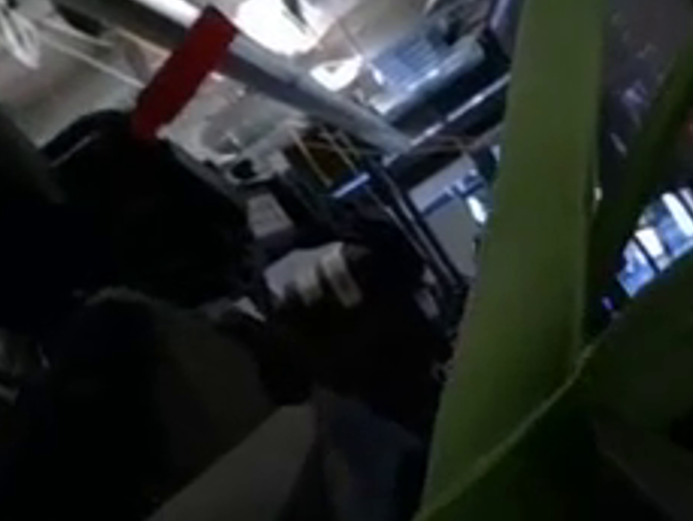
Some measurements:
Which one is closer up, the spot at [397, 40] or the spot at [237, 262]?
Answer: The spot at [237, 262]
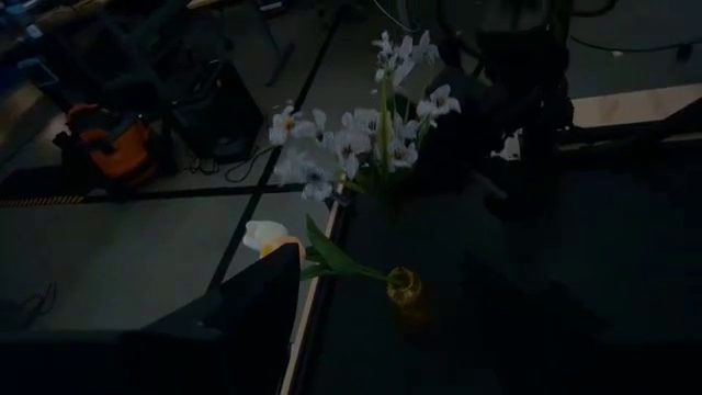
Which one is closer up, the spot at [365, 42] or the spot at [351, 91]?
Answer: The spot at [351, 91]
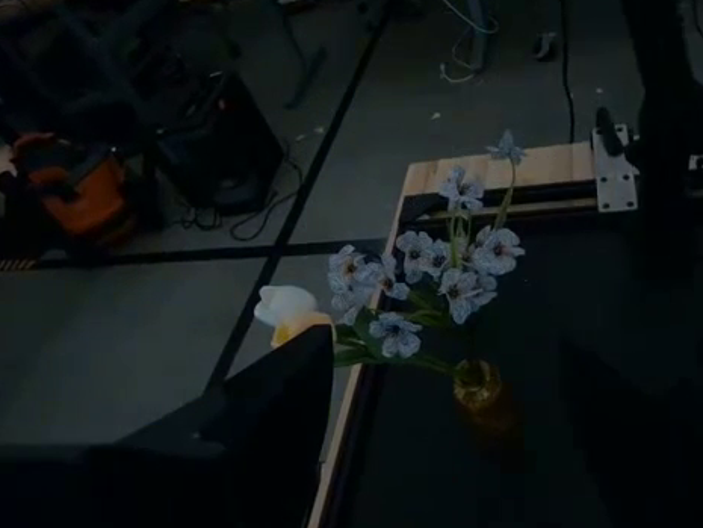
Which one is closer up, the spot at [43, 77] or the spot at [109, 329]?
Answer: The spot at [109, 329]
